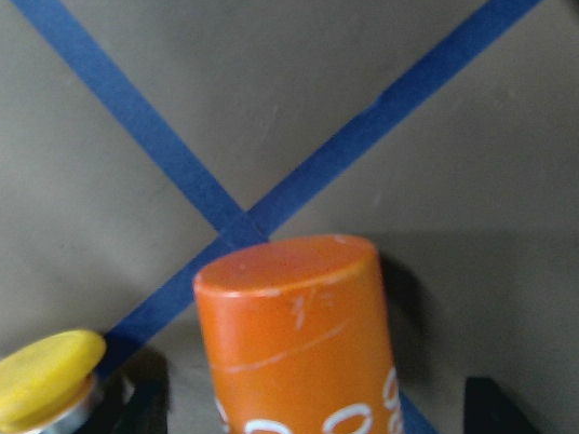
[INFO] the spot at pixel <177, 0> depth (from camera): 0.137 meters
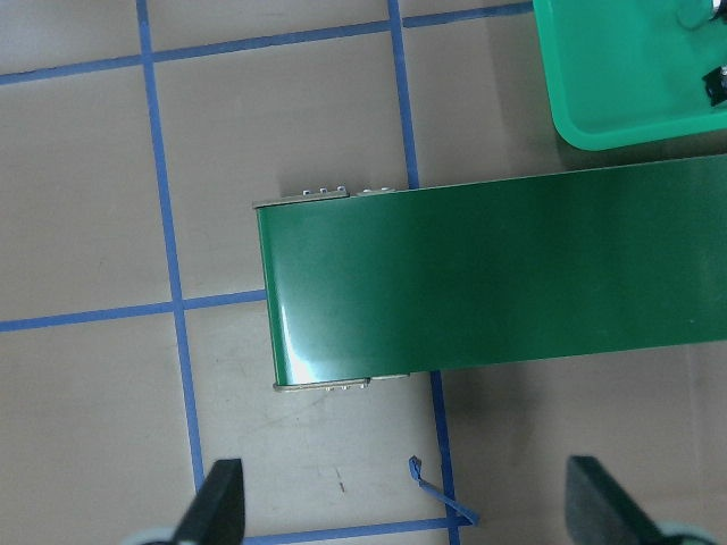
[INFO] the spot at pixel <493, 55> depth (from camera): 0.496 meters
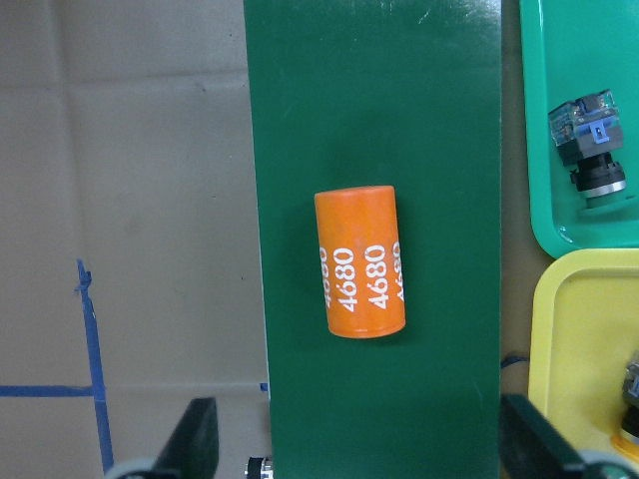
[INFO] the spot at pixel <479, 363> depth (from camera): 0.290 meters
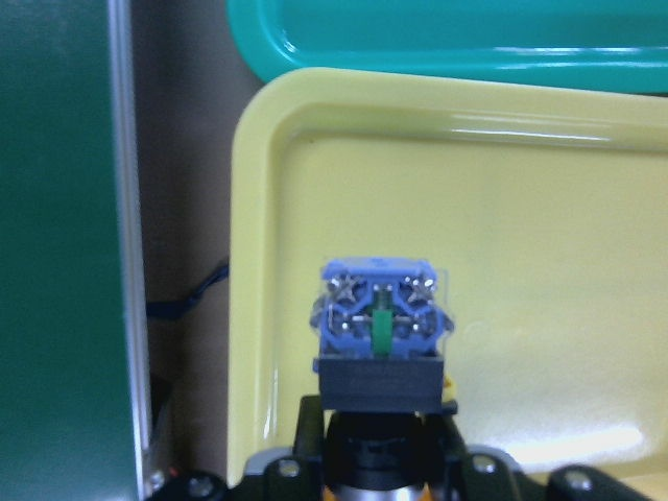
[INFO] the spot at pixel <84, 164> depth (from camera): 0.151 meters
